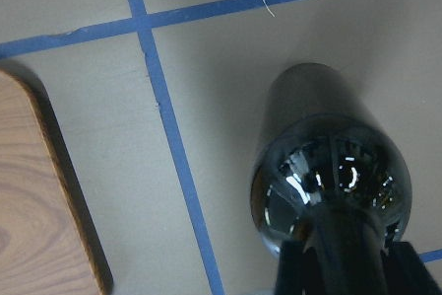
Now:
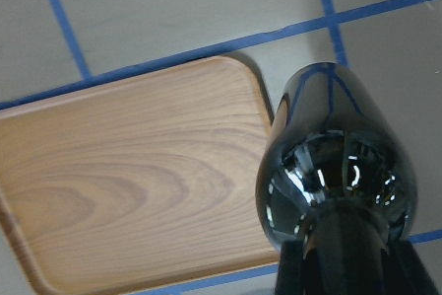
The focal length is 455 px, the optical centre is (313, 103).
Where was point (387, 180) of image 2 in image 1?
moved
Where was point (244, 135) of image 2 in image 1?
[24, 171]
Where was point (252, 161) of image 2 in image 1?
[35, 205]
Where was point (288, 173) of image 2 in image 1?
moved
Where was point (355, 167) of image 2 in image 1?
moved
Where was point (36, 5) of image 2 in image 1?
out of view
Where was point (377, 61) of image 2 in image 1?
[204, 79]
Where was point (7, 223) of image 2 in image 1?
out of view
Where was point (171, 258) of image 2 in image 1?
out of view
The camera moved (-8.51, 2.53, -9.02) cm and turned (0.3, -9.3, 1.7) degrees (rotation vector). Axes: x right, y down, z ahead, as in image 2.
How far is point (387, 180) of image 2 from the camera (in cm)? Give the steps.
In image 1: it moved, so can't triangulate
Depth by eye ≈ 18.9 cm
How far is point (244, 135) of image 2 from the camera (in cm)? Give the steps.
In image 1: (24, 171)
Lens distortion: small
Without the rotation = (24, 171) rotated by (-0.3, 9.3, -1.7) degrees = (120, 175)
Parallax in x = 120 − 244 = -124 px
Pixels from centre = 120 − 313 = -193 px
Depth = (focal length × move right − pixels from centre × move ahead) ÷ parallax = (455 × (-8.51) − (-193) × (-9.02)) ÷ (-124) = (-3872.05 − 1740.86) ÷ (-124) = -5612.91 ÷ (-124) = 45.3 cm
